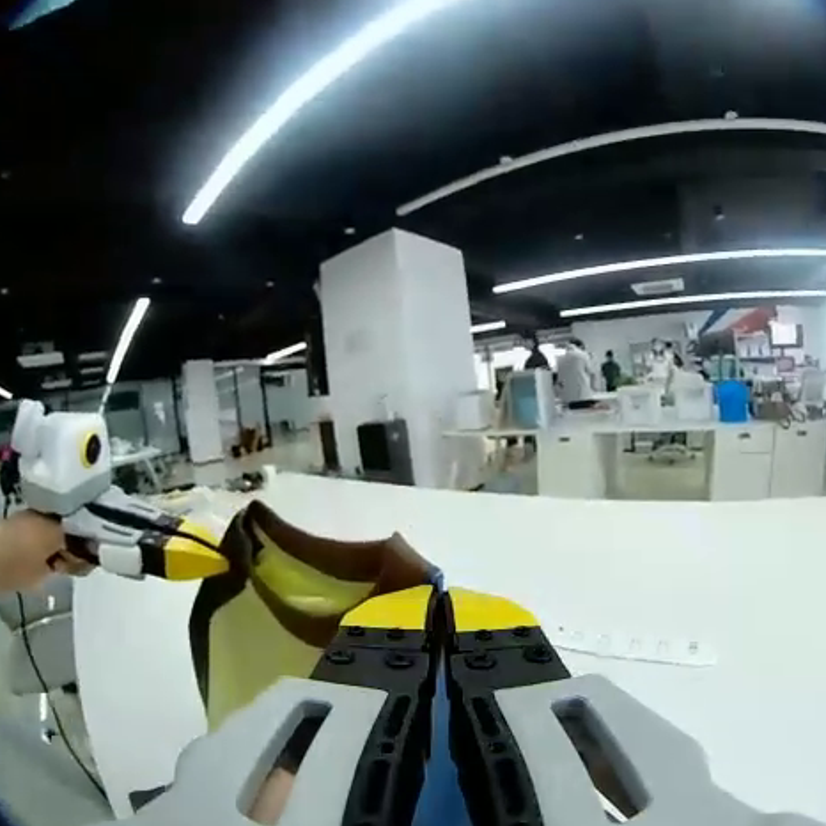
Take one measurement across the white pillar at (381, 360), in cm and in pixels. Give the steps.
Actual size ≈ 139.4 cm
Edges: (327, 365), (472, 353)
Apparent size = √((472 - 327)² + (365 - 353)²) = 145 px
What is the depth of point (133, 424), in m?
4.61
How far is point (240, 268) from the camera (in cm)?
331.7
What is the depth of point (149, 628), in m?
0.46
